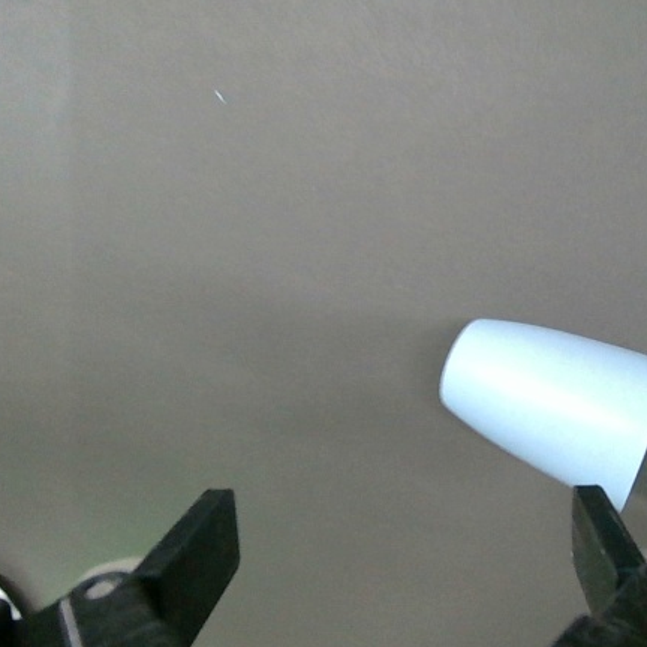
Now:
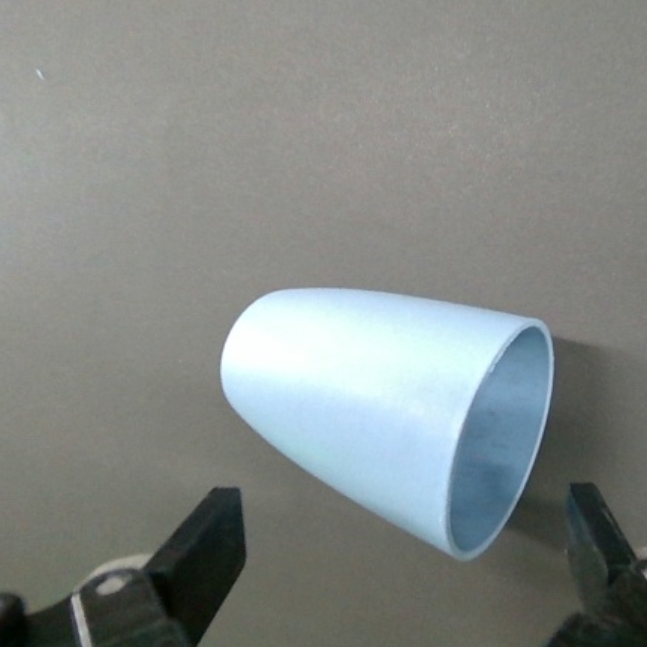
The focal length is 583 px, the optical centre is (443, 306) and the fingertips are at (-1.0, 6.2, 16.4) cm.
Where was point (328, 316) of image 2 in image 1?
[537, 356]
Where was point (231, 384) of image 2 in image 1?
[454, 398]
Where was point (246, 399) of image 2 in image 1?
[468, 411]
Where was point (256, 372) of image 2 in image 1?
[479, 393]
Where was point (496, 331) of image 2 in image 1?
out of view
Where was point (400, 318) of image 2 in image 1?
[591, 362]
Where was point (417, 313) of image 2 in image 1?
[601, 358]
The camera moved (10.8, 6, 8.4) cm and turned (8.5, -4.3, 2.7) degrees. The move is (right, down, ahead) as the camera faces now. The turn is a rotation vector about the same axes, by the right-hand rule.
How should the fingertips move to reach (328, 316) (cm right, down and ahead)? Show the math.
Match in image 1: (537, 356)
Lens distortion: small
Without the rotation = (537, 356) rotated by (-8.5, 4.3, -2.7) degrees = (590, 441)
Parallax in x = 590 - 328 = 262 px
Pixels from centre = 590 - 443 = 147 px
Depth = (focal length * move right - pixels from centre * move ahead) / parallax = (583 * 10.8 - 147 * 8.4) / 262 = (6296.4 - 1234.8) / 262 = 5061.6 / 262 = 19.3 cm
Right of the camera = (x - centre x) * depth / focal length = (328 - 443) * 19.3 / 583 = -3.8 cm
Down from the camera = (y - centre y) * depth / focal length = (316 - 306) * 19.3 / 583 = 0.3 cm
From the fingertips = (right, down, depth) - fingertips = (-3.8, 0.3, 19.3) - (-1.0, 6.2, 16.4) = (-2.8, -5.9, 2.9) cm
Would the fingertips close on that exact spot? no
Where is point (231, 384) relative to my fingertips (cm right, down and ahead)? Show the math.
Match in image 1: (454, 398)
Lens distortion: small
Without the rotation = (454, 398) rotated by (-8.5, 4.3, -2.7) degrees = (506, 488)
Parallax in x = 506 - 231 = 275 px
Pixels from centre = 506 - 443 = 63 px
Depth = (focal length * move right - pixels from centre * move ahead) / parallax = (583 * 10.8 - 63 * 8.4) / 275 = (6296.4 - 529.2) / 275 = 5767.2 / 275 = 21.0 cm
Right of the camera = (x - centre x) * depth / focal length = (231 - 443) * 21.0 / 583 = -7.6 cm
Down from the camera = (y - centre y) * depth / focal length = (384 - 306) * 21.0 / 583 = 2.8 cm
From the fingertips = (right, down, depth) - fingertips = (-7.6, 2.8, 21.0) - (-1.0, 6.2, 16.4) = (-6.6, -3.4, 4.6) cm
Would the fingertips close on that exact spot? no
